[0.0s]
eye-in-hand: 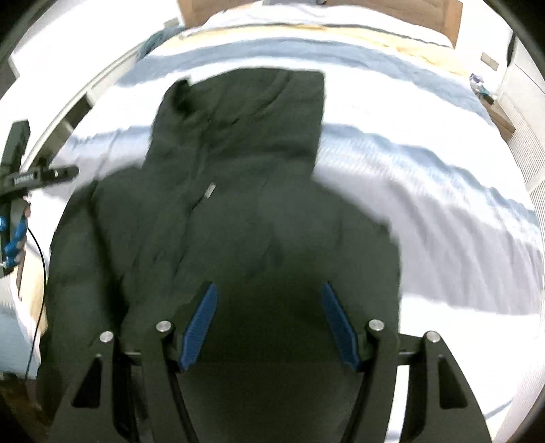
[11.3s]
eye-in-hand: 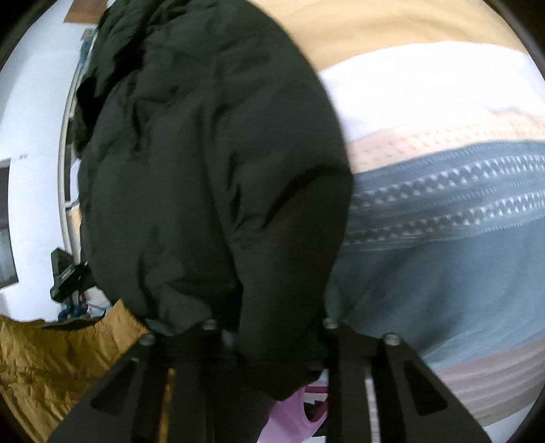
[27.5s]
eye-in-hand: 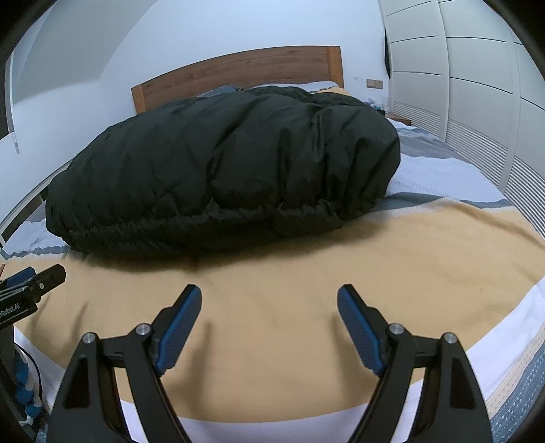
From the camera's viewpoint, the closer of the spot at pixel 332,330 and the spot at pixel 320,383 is the spot at pixel 320,383.
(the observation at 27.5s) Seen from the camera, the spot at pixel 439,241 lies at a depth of 15.7 centimetres.
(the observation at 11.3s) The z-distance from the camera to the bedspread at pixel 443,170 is 6.9 centimetres.
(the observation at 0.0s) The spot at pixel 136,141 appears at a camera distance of 39.0 centimetres.
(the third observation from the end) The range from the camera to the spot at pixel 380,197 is 25.1 centimetres.
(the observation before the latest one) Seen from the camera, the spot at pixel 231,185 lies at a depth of 10.2 centimetres.
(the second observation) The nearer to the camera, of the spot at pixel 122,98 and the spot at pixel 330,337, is the spot at pixel 330,337.
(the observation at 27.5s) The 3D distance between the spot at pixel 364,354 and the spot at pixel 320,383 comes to 4.2 centimetres.
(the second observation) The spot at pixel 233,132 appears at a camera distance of 9.5 centimetres.
